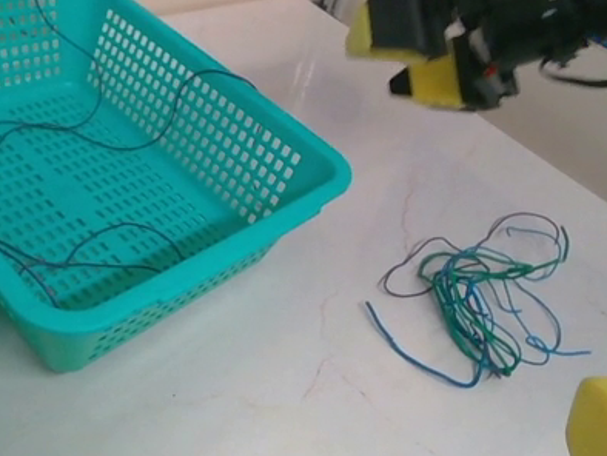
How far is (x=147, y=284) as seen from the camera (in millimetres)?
312

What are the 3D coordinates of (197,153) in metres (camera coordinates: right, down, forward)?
(-0.092, -0.065, 0.517)

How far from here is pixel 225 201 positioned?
51.1cm

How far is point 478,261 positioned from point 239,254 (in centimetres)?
29.9

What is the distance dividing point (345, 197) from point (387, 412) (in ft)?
0.720

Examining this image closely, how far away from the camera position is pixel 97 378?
0.385 m

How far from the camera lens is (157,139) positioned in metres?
0.539

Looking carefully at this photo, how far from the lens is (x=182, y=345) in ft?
1.381

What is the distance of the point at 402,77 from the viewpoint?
0.498 meters

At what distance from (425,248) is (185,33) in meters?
0.395

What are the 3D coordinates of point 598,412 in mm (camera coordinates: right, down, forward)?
(42, 26, 92)

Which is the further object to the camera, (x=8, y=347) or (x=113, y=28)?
(x=113, y=28)

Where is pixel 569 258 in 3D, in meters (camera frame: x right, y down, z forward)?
(0.262, 0.029, 0.622)

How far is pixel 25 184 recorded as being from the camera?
46.9 cm

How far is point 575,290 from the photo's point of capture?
0.588 metres

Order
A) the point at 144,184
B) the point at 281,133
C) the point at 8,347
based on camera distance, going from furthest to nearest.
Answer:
the point at 144,184 > the point at 281,133 > the point at 8,347

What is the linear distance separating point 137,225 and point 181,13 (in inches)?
15.83

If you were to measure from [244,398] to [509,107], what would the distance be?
0.595 m

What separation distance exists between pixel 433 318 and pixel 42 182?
0.338 m

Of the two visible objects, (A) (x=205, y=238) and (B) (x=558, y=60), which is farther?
(A) (x=205, y=238)

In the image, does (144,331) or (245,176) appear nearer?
(144,331)

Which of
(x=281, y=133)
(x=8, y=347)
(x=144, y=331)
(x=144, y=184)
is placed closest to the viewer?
(x=8, y=347)

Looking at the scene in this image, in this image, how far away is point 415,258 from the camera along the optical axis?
1.824 ft
